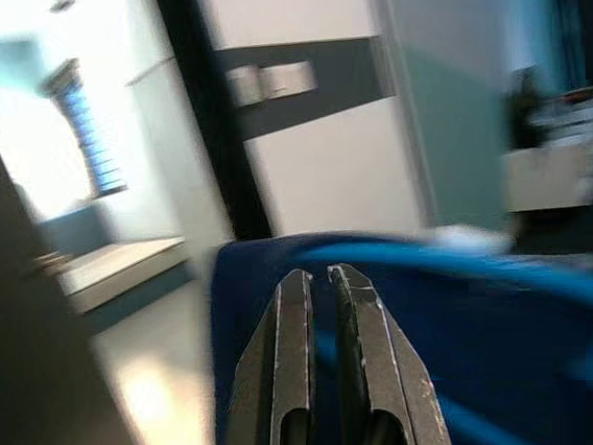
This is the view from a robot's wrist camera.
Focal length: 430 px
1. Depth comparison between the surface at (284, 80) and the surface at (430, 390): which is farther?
The surface at (284, 80).
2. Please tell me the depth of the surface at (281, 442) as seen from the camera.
~5.8 centimetres.
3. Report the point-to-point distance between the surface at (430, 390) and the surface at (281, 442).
~2.6 centimetres.
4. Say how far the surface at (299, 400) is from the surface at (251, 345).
~1.7 centimetres.
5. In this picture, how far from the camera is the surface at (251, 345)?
~7.8 centimetres.
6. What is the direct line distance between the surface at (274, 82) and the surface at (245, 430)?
~109.9 centimetres.
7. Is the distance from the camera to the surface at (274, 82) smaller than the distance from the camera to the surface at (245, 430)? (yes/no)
No.
